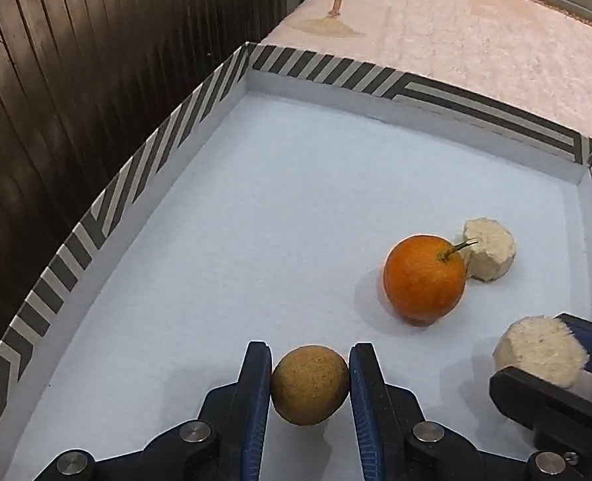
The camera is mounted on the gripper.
Q: which one closer to camera, the striped tray located at (102, 219) or the small brown round fruit located at (310, 384)? Answer in a sentence.
A: Pretty sure it's the small brown round fruit.
Q: How far away from the viewer does pixel (553, 29) sit? (Unit: millimeters) Tell me briefly.
A: 386 millimeters, roughly.
Q: Is pixel (258, 319) at a shallower depth than pixel (464, 163)?
A: yes
